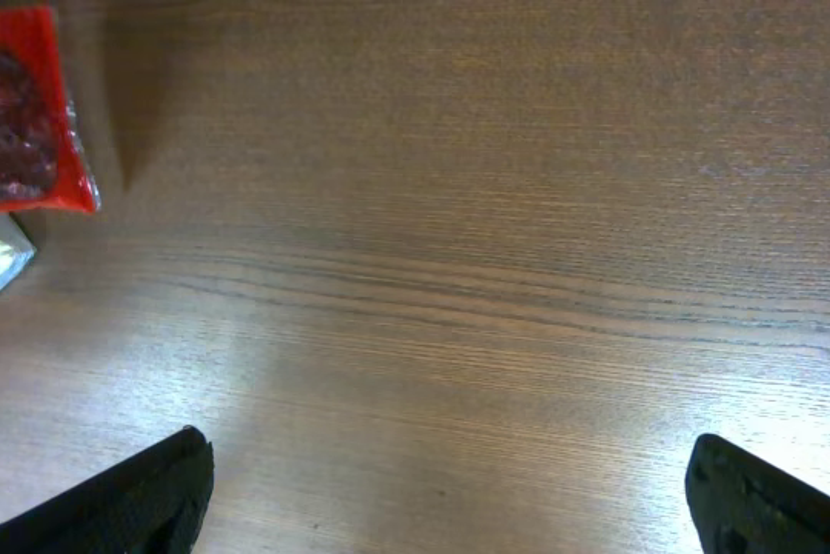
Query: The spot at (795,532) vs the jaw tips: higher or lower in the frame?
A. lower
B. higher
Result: A
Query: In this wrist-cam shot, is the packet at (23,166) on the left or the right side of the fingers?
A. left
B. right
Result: A
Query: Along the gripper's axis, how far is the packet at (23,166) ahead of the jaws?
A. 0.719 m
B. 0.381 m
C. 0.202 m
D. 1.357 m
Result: C
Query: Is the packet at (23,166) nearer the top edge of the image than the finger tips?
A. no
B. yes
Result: B
